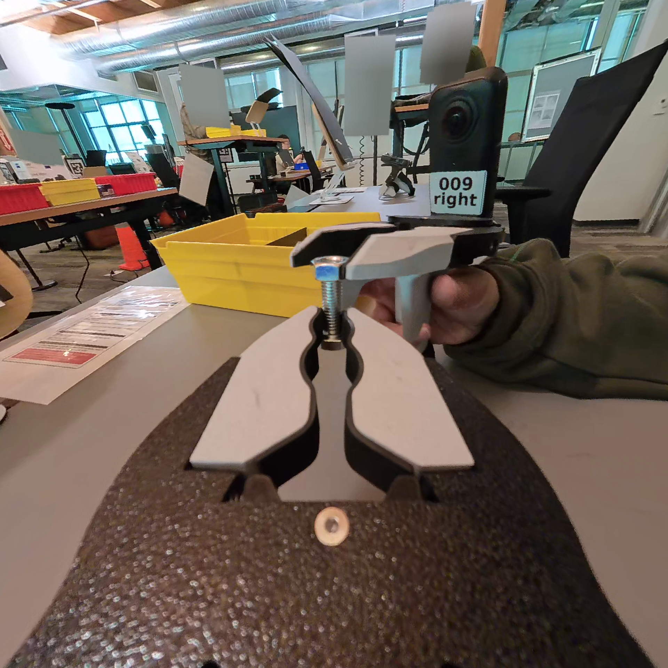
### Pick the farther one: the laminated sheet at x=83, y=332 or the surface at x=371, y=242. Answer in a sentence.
Checking the laminated sheet at x=83, y=332 against the surface at x=371, y=242, the farther from the camera turns out to be the laminated sheet at x=83, y=332.

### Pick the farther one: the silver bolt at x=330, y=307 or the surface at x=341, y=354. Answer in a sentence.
Checking the silver bolt at x=330, y=307 against the surface at x=341, y=354, the farther from the camera turns out to be the surface at x=341, y=354.

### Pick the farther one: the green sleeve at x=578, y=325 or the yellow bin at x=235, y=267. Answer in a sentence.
Checking the green sleeve at x=578, y=325 against the yellow bin at x=235, y=267, the farther from the camera turns out to be the yellow bin.

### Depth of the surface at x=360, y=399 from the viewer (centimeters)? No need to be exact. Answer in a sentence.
The surface at x=360, y=399 appears at a camera distance of 8 centimeters.

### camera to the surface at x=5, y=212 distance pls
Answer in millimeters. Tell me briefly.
The surface at x=5, y=212 sits 1217 millimeters from the camera.

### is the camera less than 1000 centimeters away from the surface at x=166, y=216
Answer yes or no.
yes

